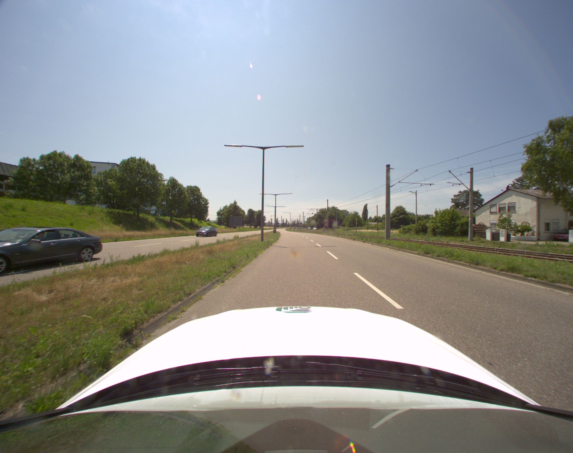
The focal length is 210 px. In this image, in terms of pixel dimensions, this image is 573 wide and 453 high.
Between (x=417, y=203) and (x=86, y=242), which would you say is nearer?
(x=86, y=242)

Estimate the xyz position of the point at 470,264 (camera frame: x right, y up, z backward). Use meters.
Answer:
(6.17, -1.31, -7.33)

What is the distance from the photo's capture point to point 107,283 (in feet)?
14.9

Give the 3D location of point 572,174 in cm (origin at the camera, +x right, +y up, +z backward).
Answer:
(2541, 454, -1933)

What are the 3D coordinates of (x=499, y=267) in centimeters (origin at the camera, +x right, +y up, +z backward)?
(620, -125, -638)

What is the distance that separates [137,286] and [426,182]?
23.3 m

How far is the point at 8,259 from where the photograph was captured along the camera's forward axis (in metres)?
6.97

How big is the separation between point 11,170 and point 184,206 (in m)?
24.7

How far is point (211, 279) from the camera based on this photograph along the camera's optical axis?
5.78 m

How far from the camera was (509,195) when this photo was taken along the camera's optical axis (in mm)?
31044

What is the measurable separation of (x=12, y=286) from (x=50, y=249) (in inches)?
170

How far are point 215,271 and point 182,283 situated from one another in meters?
1.46

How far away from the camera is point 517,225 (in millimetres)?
27630

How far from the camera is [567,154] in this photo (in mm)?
19681

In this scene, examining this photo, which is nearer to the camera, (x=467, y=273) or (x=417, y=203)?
(x=467, y=273)

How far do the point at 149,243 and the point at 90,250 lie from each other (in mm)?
9048

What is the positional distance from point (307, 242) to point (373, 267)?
12.3m

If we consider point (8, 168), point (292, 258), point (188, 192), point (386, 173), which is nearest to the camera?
point (292, 258)

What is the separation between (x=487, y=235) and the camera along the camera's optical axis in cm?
2680

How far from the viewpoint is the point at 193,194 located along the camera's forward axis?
54.5 metres

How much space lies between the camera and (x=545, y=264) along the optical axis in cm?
626

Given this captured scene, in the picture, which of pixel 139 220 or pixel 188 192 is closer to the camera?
pixel 139 220

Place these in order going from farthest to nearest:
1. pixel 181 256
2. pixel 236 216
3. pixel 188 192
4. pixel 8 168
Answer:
pixel 236 216, pixel 188 192, pixel 8 168, pixel 181 256
